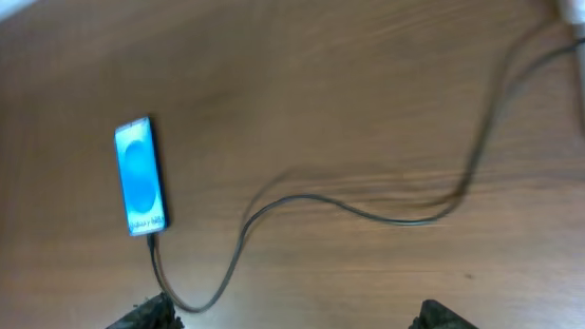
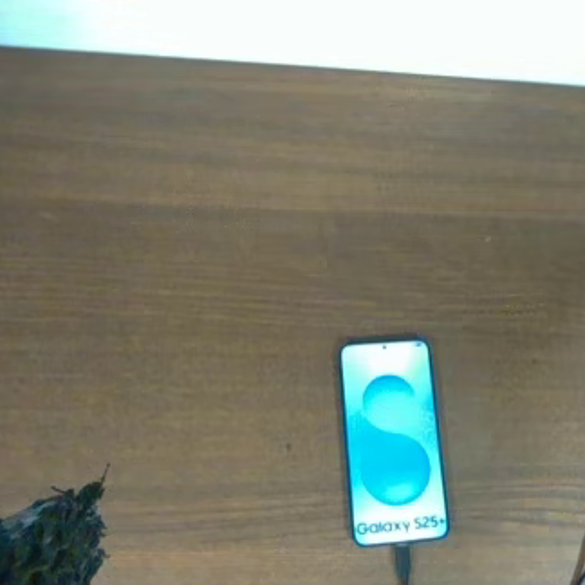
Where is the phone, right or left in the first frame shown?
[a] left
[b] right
a
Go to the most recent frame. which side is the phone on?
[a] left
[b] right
b
